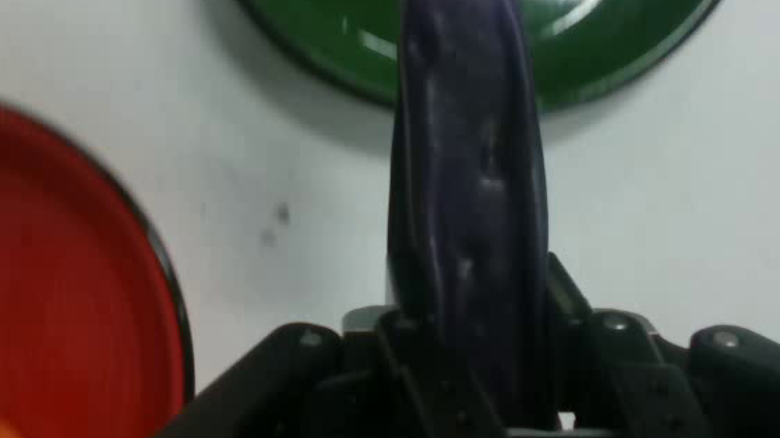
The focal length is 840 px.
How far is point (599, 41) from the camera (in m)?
0.347
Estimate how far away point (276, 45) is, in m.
0.343
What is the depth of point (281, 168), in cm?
35.3
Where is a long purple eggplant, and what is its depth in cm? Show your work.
Location: (468, 201)
Endpoints: (397, 121), (536, 117)
Size in pixels = sqrt((536 - 397)^2 + (121 - 117)^2) = 139 px
Physical size: about 2.7 cm
Depth = focal length * physical size / size in pixels = 840 * 2.7 / 139 = 16.3 cm
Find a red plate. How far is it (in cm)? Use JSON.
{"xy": [36, 313], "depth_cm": 34.3}
